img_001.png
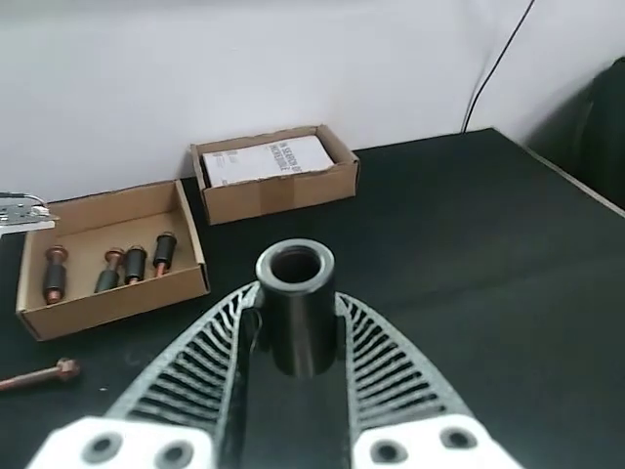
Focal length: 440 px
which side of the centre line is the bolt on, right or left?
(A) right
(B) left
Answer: B
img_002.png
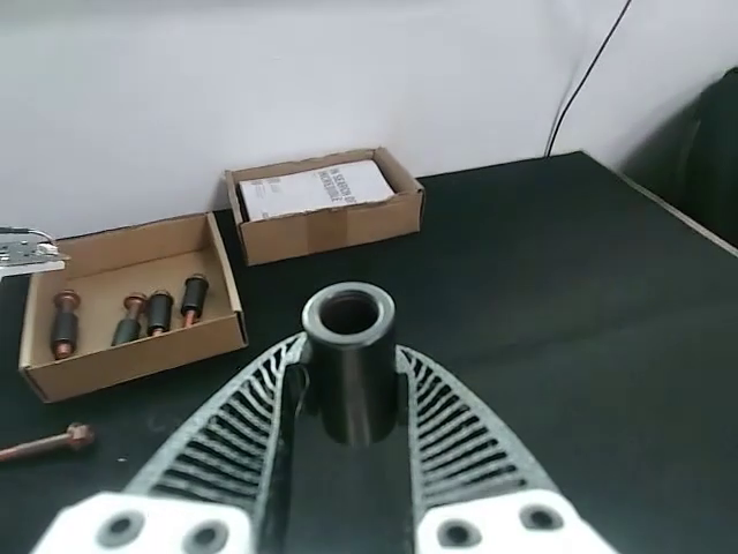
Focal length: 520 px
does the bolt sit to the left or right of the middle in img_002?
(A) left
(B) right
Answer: A
